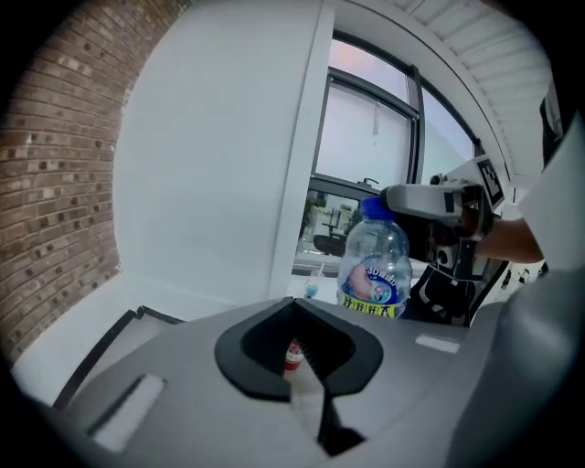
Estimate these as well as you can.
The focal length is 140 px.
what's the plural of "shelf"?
The plural of "shelf" is "shelves".
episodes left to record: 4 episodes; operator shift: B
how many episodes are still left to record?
4 episodes
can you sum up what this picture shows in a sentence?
A fisheye view from a gripper in a bright room with large windows, where another gripper on the right holds a clear plastic bottle with a blue cap.
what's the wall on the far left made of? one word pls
Brick
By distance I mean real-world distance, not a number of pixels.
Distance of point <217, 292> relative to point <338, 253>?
Estimated: 35.1 inches.
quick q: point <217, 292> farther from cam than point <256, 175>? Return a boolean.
True
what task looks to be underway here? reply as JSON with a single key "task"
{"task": "handling a plastic bottle with a gripper"}
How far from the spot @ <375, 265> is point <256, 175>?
Estimated: 21.1 inches.
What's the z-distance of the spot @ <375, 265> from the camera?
Estimated at 4.7 inches.
